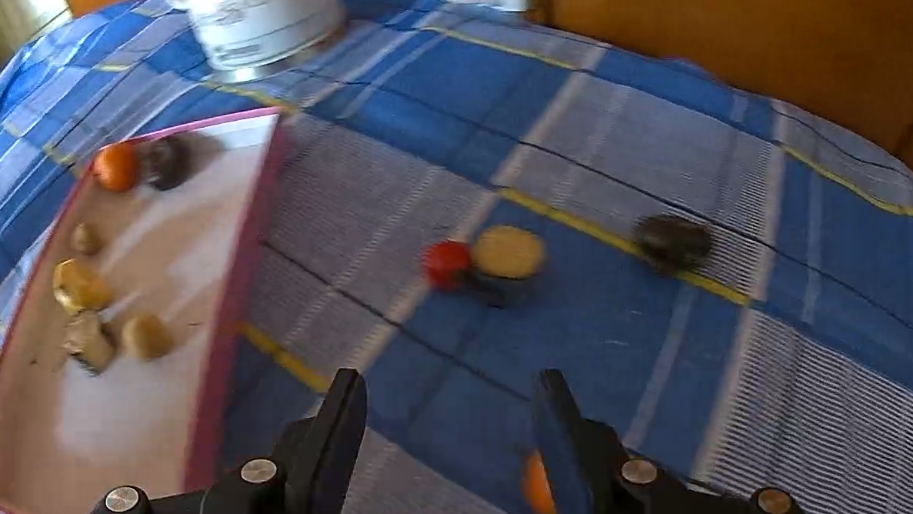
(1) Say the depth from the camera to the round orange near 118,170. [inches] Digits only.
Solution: 12.1
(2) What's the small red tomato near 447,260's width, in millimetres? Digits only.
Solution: 24
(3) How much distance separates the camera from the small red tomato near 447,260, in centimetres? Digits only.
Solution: 23.9
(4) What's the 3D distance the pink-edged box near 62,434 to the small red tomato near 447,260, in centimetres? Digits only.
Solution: 26.0
